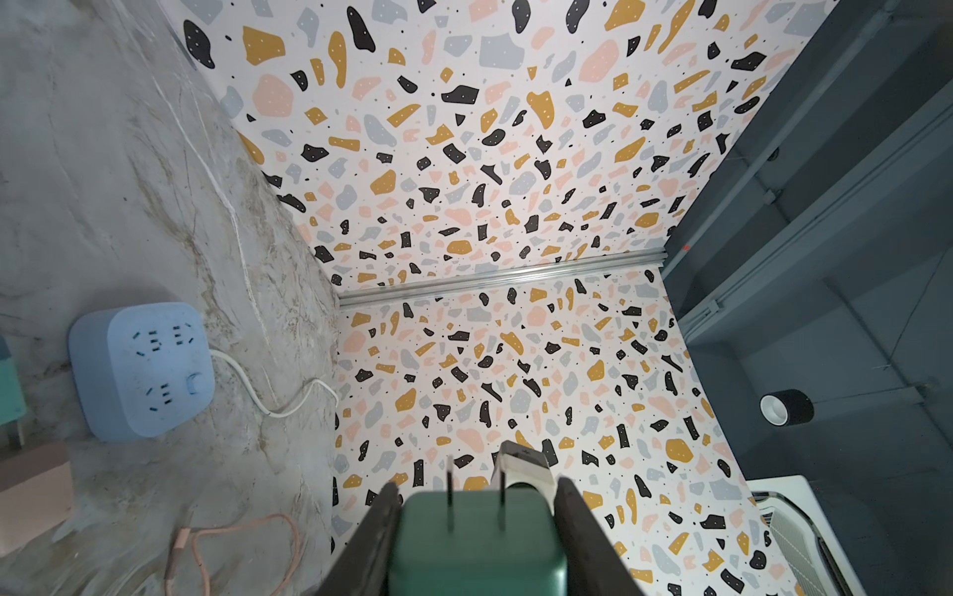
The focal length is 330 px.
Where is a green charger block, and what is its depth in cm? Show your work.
Position in the image: (484, 557)
Edge pixels: (395, 541), (560, 541)
Size in pixels = 560 − 395 = 165 px
Physical size ≈ 3.8 cm
Depth = focal length × physical size / size in pixels = 330 × 3.8 / 165 = 7.6 cm
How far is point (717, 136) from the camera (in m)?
0.70
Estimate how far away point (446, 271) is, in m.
0.92
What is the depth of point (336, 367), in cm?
76.8
